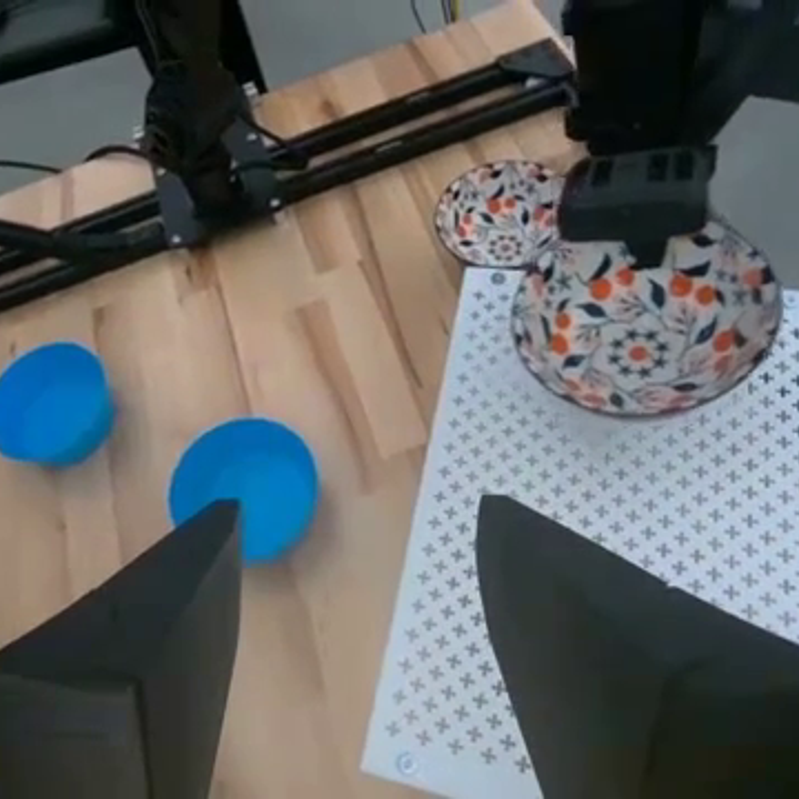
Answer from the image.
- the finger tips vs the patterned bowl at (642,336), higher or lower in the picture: Lower.
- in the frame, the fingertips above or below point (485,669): Above.
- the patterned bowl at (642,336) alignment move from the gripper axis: Right 7.0 in, down 1.9 in.
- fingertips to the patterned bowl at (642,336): 13.4 in.
